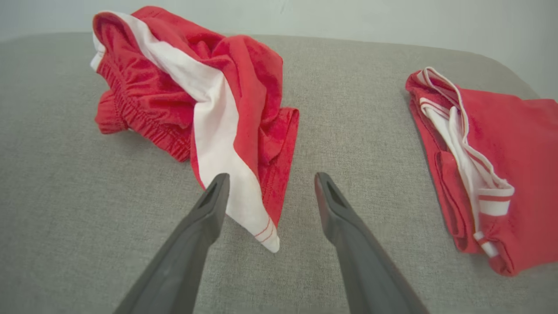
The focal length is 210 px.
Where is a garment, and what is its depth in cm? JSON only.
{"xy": [194, 80], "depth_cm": 14.0}
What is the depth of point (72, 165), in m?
0.184
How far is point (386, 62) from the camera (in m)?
0.296
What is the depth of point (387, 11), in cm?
44.1
